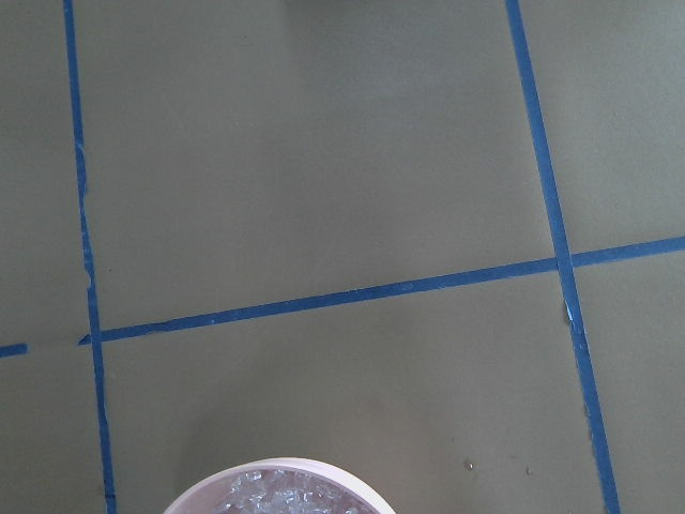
Input: Is the surface at (335, 426) less than 0.6 meters out from the lens?
Output: Yep.
Input: Report the point-to-point distance between the surface at (221, 383) and the surface at (99, 352). (Unit: meters) Just the number.
Output: 0.12
Input: Tell me the distance from the viewpoint to the surface at (134, 88). (Unit: meters) Just the number.
Output: 0.46
